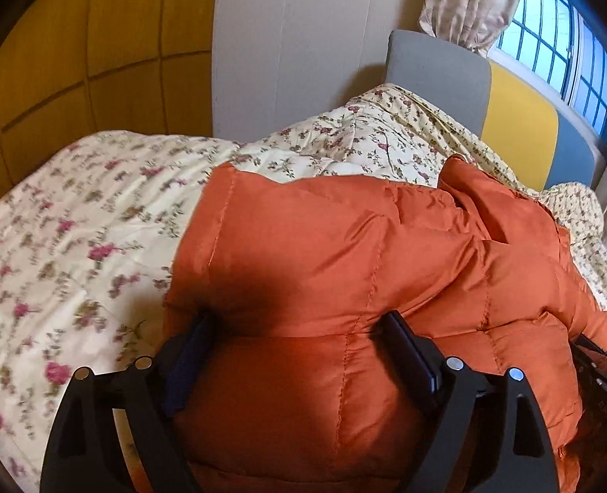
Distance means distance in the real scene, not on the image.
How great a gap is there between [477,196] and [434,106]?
0.679 metres

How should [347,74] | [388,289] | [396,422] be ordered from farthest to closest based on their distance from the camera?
1. [347,74]
2. [388,289]
3. [396,422]

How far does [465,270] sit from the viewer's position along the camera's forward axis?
0.356ft

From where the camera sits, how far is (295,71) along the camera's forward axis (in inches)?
39.11

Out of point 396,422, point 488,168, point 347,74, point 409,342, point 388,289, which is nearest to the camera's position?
point 396,422

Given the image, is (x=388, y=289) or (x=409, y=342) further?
(x=388, y=289)

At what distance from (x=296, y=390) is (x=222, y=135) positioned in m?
1.609

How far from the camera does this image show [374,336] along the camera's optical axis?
100 millimetres

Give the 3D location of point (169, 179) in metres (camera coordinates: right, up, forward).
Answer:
(-0.139, 0.071, 0.220)

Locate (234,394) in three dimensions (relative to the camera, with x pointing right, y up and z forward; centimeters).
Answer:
(-2.4, -5.1, 7.0)

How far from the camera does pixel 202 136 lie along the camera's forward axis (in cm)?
129.1

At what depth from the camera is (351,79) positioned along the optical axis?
3.092ft

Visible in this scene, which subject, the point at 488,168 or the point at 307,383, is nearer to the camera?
the point at 307,383

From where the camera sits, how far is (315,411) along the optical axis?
0.219 feet

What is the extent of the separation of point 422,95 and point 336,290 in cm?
84.4

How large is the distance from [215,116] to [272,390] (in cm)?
160.8

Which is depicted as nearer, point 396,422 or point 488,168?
point 396,422

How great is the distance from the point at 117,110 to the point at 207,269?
1066mm

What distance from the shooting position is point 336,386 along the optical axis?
0.076 metres

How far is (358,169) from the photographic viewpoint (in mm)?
262

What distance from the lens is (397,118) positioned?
66.3cm

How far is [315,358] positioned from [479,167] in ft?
2.832

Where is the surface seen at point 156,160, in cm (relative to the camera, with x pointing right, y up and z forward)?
(-18.2, 10.8, 24.9)
